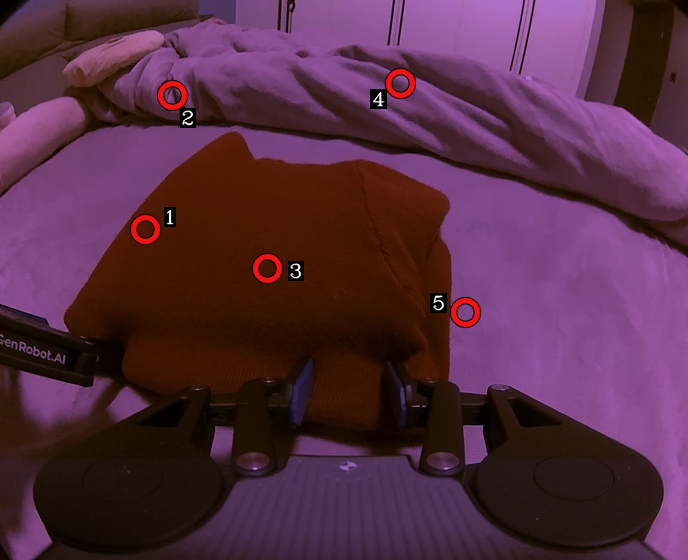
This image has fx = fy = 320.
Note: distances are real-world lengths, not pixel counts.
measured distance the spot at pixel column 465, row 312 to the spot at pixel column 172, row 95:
637 mm
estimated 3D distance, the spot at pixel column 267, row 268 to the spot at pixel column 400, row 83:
392 mm
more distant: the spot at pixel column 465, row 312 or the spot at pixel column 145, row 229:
the spot at pixel column 465, row 312
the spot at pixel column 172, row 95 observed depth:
469 mm
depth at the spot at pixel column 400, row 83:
391 mm
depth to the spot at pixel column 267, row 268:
156 mm
